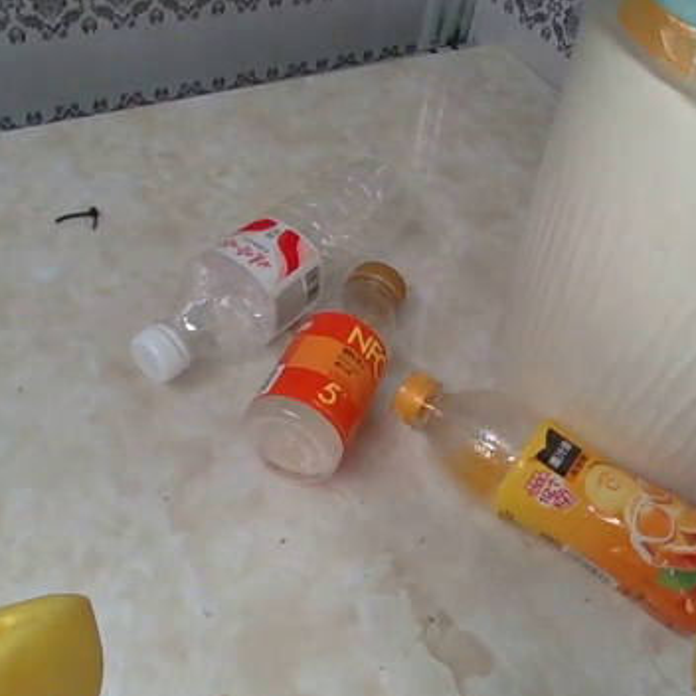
To set a block down between the white-capped bottle at column 265, row 275 and the orange bottle at column 665, row 548 in the image, which side of the orange bottle at column 665, row 548 should it go on, left or right?
a) right
b) left
b
With only rightward moves allowed in the camera's view, which of the orange bottle at column 665, row 548 or the white-capped bottle at column 265, row 275 should be moved to close the gap between them?
a) the white-capped bottle
b) the orange bottle
a
If the picture loses rows of pixels from its bottom, does the orange bottle at column 665, row 548 outlast the white-capped bottle at column 265, row 275?
a) yes
b) no
b
